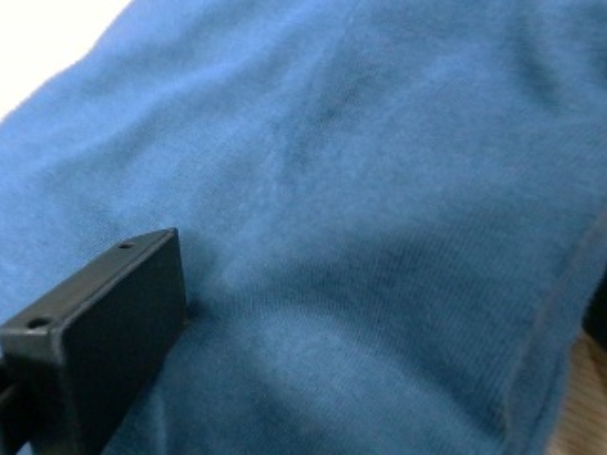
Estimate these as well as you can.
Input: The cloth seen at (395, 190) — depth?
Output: 0.076 m
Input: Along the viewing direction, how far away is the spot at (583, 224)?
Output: 0.066 m
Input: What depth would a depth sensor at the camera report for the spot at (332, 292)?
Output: 0.076 m
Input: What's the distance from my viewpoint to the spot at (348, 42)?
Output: 0.090 m
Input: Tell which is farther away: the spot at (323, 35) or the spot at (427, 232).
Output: the spot at (323, 35)
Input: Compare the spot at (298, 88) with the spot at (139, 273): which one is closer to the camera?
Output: the spot at (139, 273)
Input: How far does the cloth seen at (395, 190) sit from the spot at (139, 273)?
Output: 0.047 m
